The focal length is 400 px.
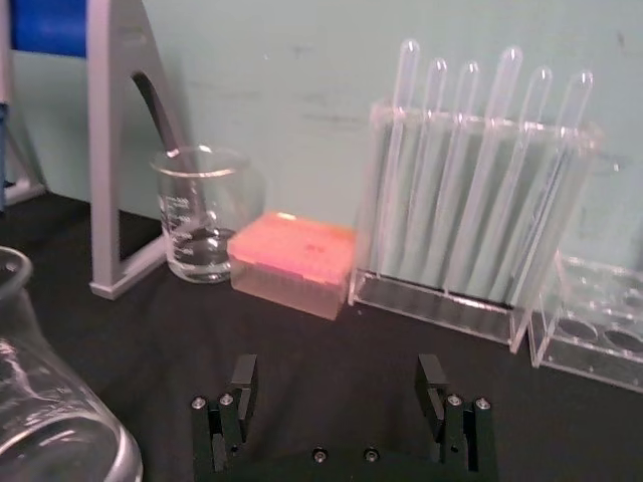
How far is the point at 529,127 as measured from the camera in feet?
0.981

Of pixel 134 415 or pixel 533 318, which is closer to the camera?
pixel 134 415

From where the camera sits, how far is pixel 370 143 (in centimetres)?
37.2

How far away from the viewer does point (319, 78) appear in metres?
0.371

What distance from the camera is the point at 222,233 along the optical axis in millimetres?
383

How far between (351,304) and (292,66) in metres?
0.235

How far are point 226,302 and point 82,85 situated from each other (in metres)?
0.334

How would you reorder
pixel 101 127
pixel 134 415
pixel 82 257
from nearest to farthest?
pixel 134 415, pixel 101 127, pixel 82 257

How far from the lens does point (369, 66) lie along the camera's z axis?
0.351 metres

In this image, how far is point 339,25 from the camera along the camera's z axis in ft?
1.130

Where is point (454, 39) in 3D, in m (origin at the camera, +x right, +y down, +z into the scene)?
(0.110, -0.163, 0.318)

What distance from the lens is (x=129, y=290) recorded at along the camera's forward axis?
1.254 feet

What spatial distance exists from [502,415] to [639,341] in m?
0.144

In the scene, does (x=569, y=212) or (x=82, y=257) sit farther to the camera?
(x=82, y=257)

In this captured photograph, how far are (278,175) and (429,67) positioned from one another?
0.608 feet

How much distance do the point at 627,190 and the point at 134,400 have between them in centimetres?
41.3

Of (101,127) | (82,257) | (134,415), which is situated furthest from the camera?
(82,257)

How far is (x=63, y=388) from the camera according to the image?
197 millimetres

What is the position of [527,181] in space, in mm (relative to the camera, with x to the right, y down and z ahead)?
(180, -52, 340)

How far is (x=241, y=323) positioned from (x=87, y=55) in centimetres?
25.4

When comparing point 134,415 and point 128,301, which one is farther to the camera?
point 128,301

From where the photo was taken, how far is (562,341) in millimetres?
320

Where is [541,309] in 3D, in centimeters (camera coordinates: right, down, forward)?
(19.8, 6.1, 35.0)
